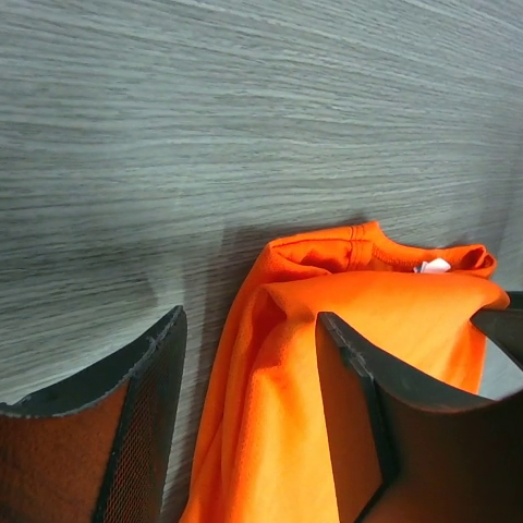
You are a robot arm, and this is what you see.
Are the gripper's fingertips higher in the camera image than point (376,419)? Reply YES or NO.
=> YES
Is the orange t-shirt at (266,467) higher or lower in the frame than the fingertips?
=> lower
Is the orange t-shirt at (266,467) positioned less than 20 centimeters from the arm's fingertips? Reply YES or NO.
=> YES
